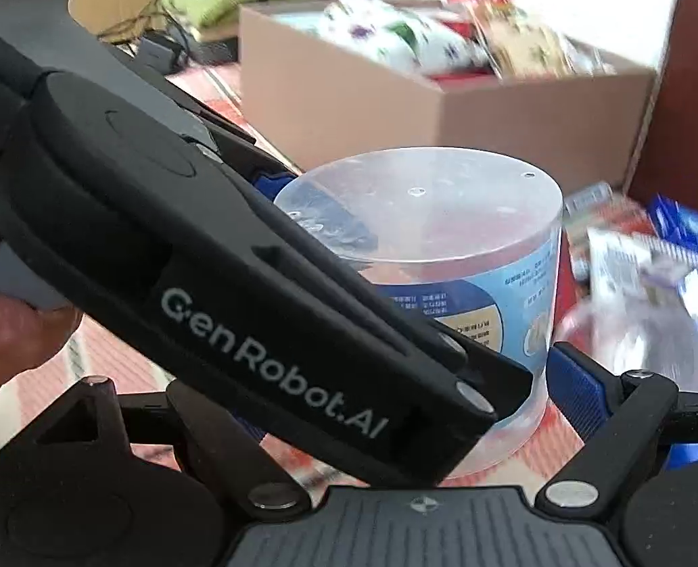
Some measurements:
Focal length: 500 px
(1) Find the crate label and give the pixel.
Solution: not in frame
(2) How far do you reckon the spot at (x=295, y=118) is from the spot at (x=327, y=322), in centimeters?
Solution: 36.6
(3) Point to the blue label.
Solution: (x=464, y=303)
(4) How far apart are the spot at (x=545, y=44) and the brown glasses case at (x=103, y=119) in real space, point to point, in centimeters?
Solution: can't see any brown glasses case
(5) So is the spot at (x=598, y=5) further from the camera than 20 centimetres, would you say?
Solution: yes
